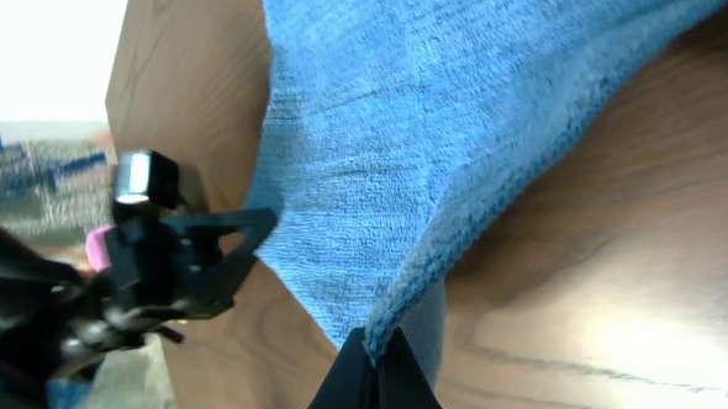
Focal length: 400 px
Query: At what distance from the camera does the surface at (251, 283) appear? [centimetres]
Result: Its depth is about 46.4 centimetres.
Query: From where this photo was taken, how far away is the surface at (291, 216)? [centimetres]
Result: Maybe 28.5 centimetres.
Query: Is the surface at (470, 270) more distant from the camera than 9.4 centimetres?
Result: yes
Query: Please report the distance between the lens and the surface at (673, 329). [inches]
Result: About 6.0 inches from the camera.
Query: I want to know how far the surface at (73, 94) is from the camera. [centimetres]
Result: About 102.3 centimetres.
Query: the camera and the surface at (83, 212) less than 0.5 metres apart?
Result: no
